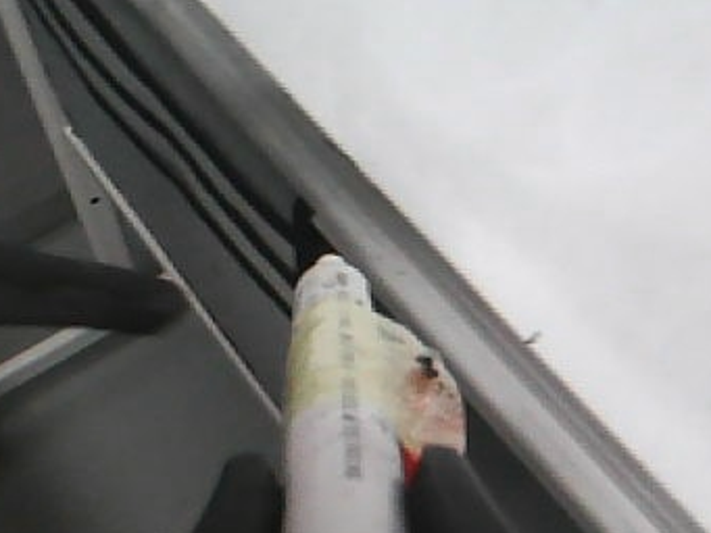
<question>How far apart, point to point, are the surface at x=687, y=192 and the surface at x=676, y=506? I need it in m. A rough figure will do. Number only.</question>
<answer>0.07</answer>
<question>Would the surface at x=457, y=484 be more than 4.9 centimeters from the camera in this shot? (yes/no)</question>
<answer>Yes.</answer>
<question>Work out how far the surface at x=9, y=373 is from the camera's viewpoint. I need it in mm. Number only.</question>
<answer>1235</answer>
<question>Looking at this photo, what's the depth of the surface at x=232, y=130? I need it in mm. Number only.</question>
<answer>350</answer>
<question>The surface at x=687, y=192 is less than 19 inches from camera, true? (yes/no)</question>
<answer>Yes.</answer>
